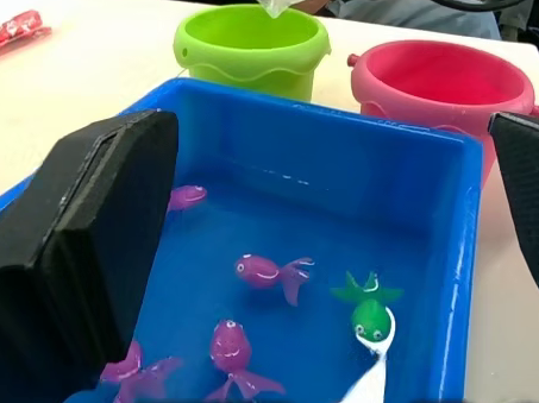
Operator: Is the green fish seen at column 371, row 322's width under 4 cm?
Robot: Yep.
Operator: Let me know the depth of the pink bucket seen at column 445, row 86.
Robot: 34.8 cm.
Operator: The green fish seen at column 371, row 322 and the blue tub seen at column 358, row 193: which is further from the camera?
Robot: The blue tub.
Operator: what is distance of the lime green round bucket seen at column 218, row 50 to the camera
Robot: 31.0 cm.
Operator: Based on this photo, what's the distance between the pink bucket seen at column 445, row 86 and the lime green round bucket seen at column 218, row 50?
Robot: 16.8 cm.
